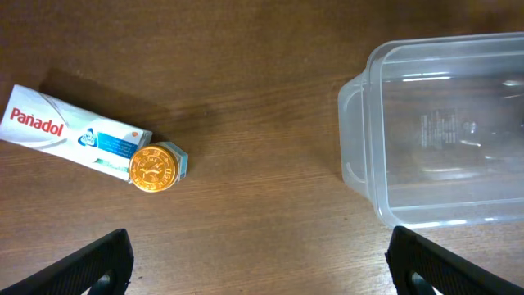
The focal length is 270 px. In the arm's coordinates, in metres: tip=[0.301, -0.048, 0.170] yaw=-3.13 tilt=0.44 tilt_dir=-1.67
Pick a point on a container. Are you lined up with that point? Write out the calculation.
Container: pixel (431, 102)
Where the gripper would land: (252, 178)
Error right in the image ≈ 0.193 m
Error up in the image ≈ 0.082 m
Image right, in the arm's axes = (cos(yaw), sin(yaw)) = (cos(-3.13), sin(-3.13)) = (-1.000, -0.012)
Image up, in the arm's axes = (-sin(yaw), cos(yaw)) = (0.012, -1.000)
Move = error right × image right + error up × image up = 0.193 × (-1.000, -0.012) + 0.082 × (0.012, -1.000) = (-0.192, -0.084) m
Target = tip + move = (0.301, -0.048) + (-0.192, -0.084) = (0.109, -0.132) m
Length of the move = √((-0.192)² + (-0.084)²) = 0.210 m
Lined up (within 0.02 m)? 0.210 ≥ 0.02, so no
